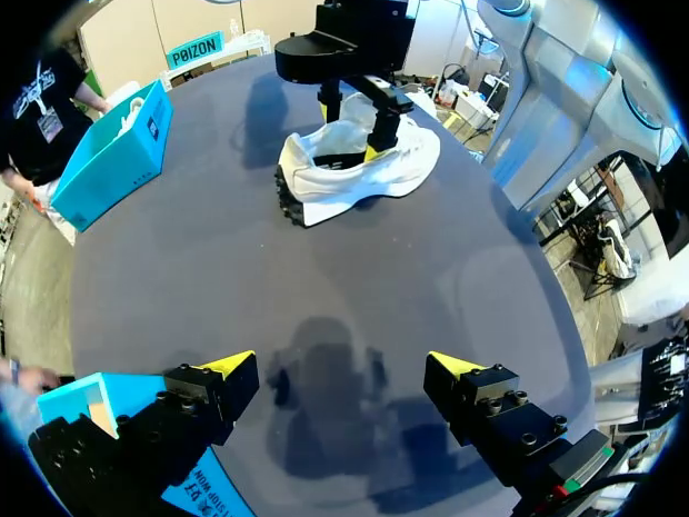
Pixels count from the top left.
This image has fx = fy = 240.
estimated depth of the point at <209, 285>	282 millimeters
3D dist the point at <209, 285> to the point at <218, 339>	76 millimeters
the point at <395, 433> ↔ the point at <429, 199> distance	348 millimeters
